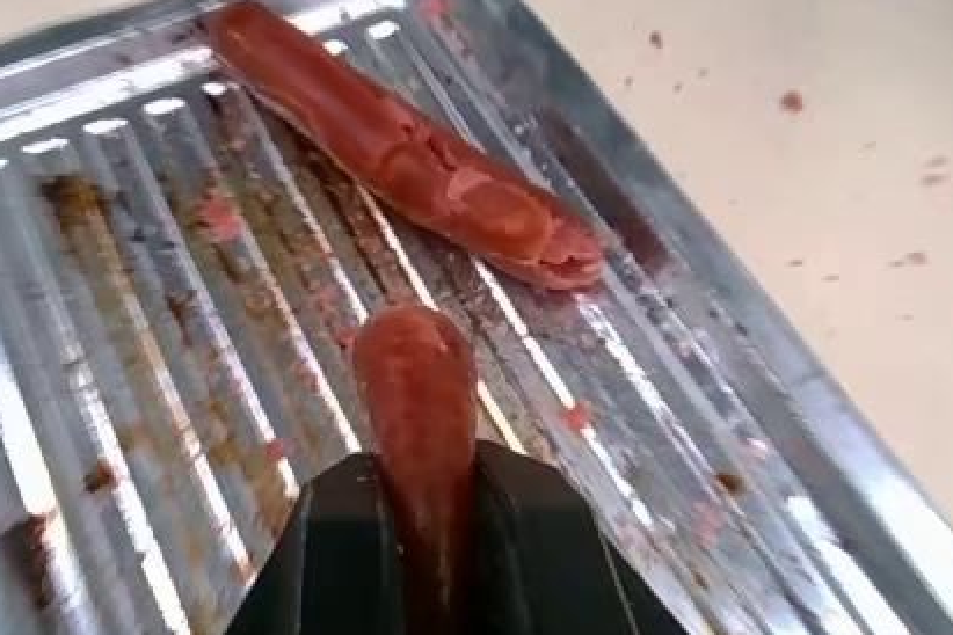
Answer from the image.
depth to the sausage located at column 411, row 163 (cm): 16
